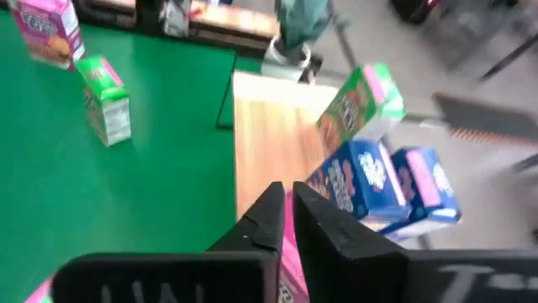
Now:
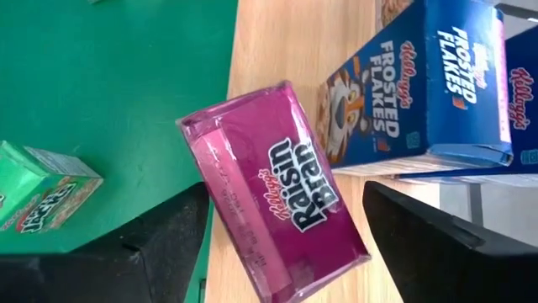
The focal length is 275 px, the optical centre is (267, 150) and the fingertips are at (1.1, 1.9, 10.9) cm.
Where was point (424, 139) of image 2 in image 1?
[366, 209]
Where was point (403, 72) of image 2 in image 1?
[347, 177]
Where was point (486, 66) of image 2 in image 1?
[383, 171]
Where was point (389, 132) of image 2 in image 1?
[347, 209]
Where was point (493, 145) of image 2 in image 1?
[397, 207]
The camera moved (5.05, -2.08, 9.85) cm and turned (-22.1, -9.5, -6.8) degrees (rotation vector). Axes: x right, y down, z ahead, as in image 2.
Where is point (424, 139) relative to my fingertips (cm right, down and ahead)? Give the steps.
Match in image 1: (366, 209)
Lens distortion: small
Without the rotation = (366, 209) rotated by (22.1, 9.5, 6.8) degrees = (418, 117)
Parallax in y = 117 - 139 = -22 px
Pixels from centre = 117 - 150 = -33 px
Depth = (focal length * move down - pixels from centre * move ahead) / parallax = (275 * (-2.08) - (-33) * 9.85) / (-22) = (-572 - (-325.05)) / (-22) = -246.95 / (-22) = 11.2 cm
Right of the camera = (x - centre x) * depth / focal length = (424 - 267) * 11.2 / 275 = 6.4 cm
Down from the camera = (y - centre y) * depth / focal length = (139 - 150) * 11.2 / 275 = -0.4 cm
Offset = (right, down, depth) - fingertips = (6.4, -0.4, 11.2) - (1.1, 1.9, 10.9) = (5.3, -2.3, 0.3) cm
Is that point where the fingertips would close? no
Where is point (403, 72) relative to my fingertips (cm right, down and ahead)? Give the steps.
Match in image 1: (347, 177)
Lens distortion: small
Without the rotation = (347, 177) rotated by (22.1, 9.5, 6.8) degrees = (406, 80)
Parallax in y = 80 - 72 = 8 px, too small to triangulate
Depth ~ 12.5 cm
Right of the camera = (x - centre x) * depth / focal length = (403 - 267) * 12.5 / 275 = 6.2 cm
Down from the camera = (y - centre y) * depth / focal length = (72 - 150) * 12.5 / 275 = -3.5 cm
Offset = (right, down, depth) - fingertips = (6.2, -3.5, 12.5) - (1.1, 1.9, 10.9) = (5.1, -5.4, 1.6) cm
Is that point where the fingertips would close? no
